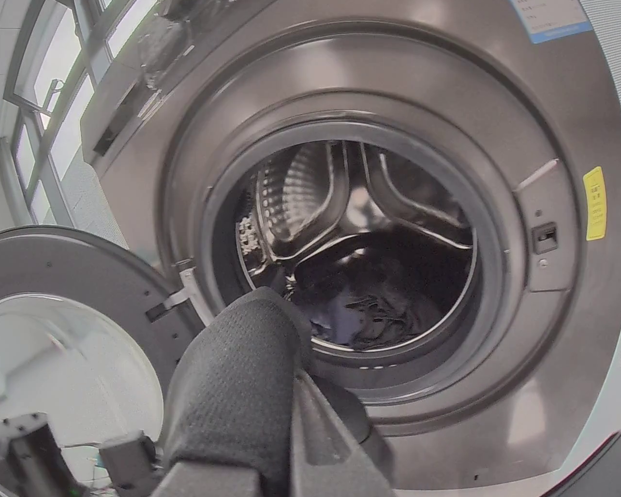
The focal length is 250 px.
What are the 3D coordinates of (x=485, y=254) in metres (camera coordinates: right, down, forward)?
(0.143, 0.006, 0.186)

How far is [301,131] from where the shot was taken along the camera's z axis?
7.63 inches

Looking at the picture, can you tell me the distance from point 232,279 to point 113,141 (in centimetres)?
25.8

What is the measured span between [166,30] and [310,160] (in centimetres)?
35.9

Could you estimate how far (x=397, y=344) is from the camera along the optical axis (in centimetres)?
33.6

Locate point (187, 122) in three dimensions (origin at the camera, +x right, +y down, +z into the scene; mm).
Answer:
(-124, -132, 220)

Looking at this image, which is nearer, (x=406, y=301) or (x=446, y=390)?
(x=446, y=390)

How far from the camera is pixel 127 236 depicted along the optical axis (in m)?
0.328

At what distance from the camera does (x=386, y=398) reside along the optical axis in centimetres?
27.8

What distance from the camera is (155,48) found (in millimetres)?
185

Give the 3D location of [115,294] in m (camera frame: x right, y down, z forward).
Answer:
(-0.234, 0.060, 0.247)

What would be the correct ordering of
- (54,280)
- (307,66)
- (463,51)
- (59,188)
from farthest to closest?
(59,188), (54,280), (307,66), (463,51)

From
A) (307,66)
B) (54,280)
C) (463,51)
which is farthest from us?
(54,280)

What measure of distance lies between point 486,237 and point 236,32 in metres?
0.267

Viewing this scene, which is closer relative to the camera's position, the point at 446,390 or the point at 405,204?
the point at 446,390

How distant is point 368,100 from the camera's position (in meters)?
0.173

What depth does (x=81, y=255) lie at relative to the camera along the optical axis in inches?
8.89

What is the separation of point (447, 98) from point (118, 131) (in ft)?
1.207

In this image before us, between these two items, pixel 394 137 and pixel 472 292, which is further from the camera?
pixel 472 292

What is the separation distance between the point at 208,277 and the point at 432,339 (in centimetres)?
29.0

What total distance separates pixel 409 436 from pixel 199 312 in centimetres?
34.0

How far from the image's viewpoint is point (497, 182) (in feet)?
0.548

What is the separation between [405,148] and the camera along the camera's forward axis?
177 mm
